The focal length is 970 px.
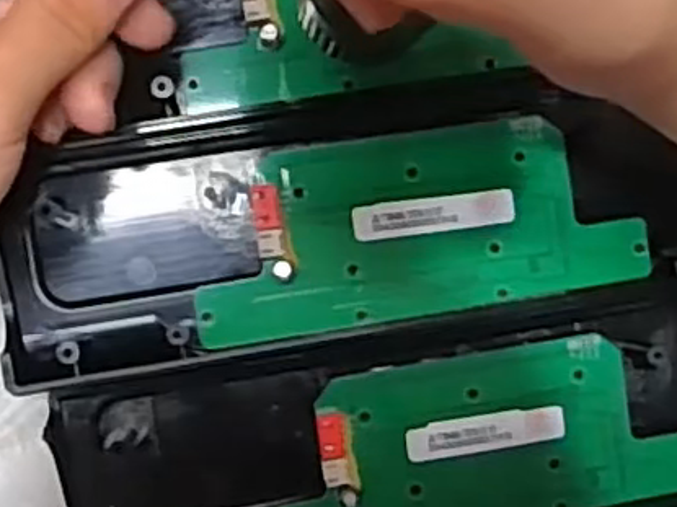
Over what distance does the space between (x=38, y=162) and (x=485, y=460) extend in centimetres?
16.0

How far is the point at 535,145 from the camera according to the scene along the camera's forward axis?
0.975ft

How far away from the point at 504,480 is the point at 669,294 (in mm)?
78

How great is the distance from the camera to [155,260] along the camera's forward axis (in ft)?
0.964

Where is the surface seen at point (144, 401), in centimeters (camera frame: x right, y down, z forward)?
(-5.8, 4.5, 29.2)

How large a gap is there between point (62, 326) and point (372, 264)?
0.094 metres

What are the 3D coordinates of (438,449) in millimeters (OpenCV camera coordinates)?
(30, 60, 291)

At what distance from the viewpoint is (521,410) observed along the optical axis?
0.964 ft

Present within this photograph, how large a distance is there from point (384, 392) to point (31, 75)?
0.435 ft

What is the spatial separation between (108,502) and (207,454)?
0.109ft

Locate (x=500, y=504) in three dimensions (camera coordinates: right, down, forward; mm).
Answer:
(50, 77, 292)

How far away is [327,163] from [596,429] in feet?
0.378

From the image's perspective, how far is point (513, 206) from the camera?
29.7 cm

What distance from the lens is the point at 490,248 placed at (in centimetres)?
29.7

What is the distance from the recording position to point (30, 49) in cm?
22.7

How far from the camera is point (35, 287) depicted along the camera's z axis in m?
0.289

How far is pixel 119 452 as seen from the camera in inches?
11.45

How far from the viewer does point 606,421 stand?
0.295 meters
